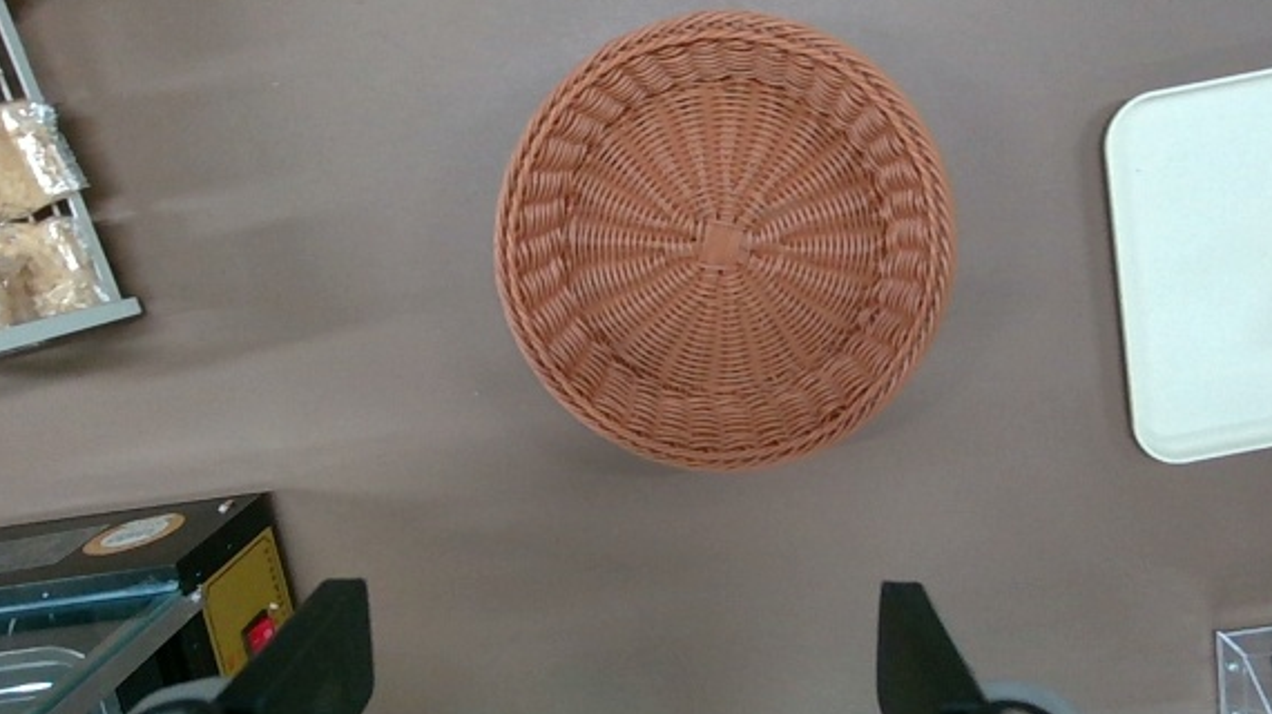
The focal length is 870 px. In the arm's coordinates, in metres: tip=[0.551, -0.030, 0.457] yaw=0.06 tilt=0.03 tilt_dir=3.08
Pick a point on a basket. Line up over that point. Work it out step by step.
Basket: at (724, 237)
Going straight down, the gripper lands at: (692, 288)
Error right in the image ≈ 0.023 m
Error up in the image ≈ 0.036 m
Image right, in the arm's axes = (cos(yaw), sin(yaw)) = (cos(0.06), sin(0.06)) = (0.998, 0.060)
Image up, in the arm's axes = (-sin(yaw), cos(yaw)) = (-0.060, 0.998)
Move = error right × image right + error up × image up = 0.023 × (0.998, 0.060) + 0.036 × (-0.060, 0.998) = (0.021, 0.037) m
New position = tip + move = (0.551, -0.030) + (0.021, 0.037) = (0.572, 0.007) m
Distance to move = √(0.021² + 0.037²) = 0.043 m
Lined up before the move (within 0.02 m)? 0.043 ≥ 0.02, so no
